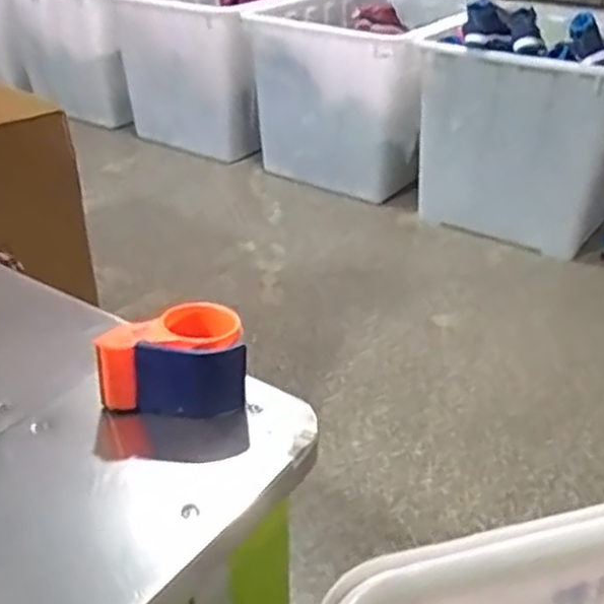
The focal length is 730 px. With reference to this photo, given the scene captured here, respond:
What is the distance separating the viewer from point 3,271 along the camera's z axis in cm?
91.0

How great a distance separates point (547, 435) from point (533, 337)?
1.477 ft

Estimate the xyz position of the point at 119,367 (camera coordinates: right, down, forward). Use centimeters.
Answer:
(-17.4, 6.3, 69.0)

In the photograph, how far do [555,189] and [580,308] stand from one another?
44.0cm

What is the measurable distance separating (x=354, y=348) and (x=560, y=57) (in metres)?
1.13

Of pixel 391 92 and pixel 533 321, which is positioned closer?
pixel 533 321

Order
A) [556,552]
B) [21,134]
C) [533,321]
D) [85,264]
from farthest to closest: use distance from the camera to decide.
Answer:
[533,321], [85,264], [21,134], [556,552]

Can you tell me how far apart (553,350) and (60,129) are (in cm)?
147.4

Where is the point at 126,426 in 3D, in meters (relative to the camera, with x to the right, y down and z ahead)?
(-0.173, 0.123, 0.710)

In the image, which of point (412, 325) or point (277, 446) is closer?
point (277, 446)

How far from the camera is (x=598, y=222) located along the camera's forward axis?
8.310 feet

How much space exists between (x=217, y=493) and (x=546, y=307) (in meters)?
1.89

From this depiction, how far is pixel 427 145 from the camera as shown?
2.70 m

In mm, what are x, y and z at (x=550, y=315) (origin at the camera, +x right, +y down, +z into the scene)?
(771, 41, 2267)

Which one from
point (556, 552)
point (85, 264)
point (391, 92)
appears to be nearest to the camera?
point (556, 552)

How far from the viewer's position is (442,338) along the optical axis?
7.014 ft

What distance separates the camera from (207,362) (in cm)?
69.9

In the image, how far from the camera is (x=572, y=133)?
2.37 meters

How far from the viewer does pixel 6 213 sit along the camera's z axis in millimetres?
1879

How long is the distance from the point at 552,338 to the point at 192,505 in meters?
1.75

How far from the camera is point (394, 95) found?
2740 millimetres

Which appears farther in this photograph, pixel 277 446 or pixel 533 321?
pixel 533 321

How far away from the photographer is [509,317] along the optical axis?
2.25 m
